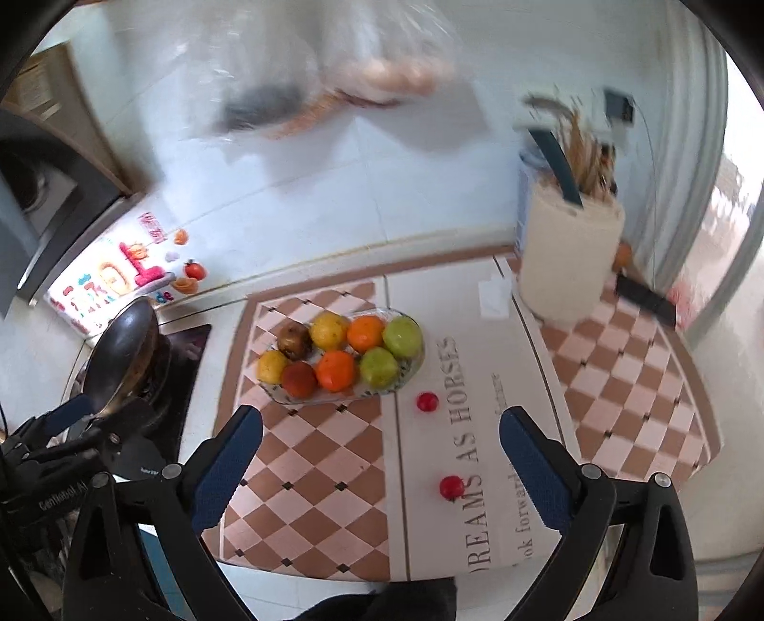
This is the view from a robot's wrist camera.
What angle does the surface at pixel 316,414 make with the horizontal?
~0°.

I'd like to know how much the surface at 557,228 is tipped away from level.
~89°.

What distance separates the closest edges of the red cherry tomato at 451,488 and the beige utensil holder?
~28.3 cm.

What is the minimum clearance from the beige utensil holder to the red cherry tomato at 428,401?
~21.7 cm.

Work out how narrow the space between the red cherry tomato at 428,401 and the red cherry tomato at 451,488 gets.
~9.5 cm.

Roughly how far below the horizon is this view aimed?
~48°.

